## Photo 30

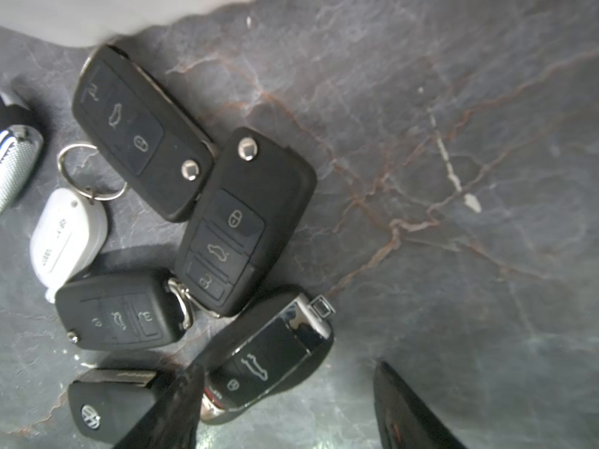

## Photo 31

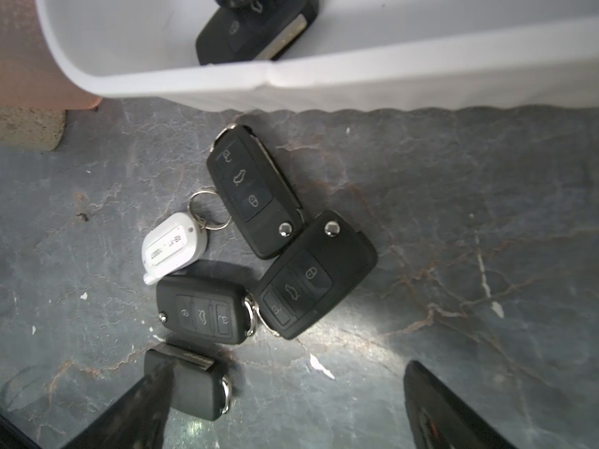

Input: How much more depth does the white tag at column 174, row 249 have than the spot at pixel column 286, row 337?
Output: Around 0.027 metres, I think.
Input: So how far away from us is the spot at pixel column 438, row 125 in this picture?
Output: The camera is 0.105 metres from the spot at pixel column 438, row 125.
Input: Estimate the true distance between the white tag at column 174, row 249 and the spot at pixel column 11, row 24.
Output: 0.140 metres or so.
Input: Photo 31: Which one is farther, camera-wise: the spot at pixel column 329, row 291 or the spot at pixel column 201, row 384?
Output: The spot at pixel column 201, row 384, I'd say.
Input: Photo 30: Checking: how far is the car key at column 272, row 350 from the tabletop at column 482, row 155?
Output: Estimated: 0.088 metres.
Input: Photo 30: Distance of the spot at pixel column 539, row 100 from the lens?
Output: About 0.072 metres from the camera.
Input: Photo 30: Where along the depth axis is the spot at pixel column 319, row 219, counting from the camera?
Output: The spot at pixel column 319, row 219 sits about 0.093 metres away.
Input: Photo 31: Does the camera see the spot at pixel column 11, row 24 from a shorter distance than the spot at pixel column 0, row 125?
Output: yes
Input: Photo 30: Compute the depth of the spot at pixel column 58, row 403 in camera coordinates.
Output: Depth: 0.159 metres.
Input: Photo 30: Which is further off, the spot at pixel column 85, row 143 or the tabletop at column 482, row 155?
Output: Probably the spot at pixel column 85, row 143.
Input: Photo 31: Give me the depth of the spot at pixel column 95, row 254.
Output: Approximately 0.207 metres.
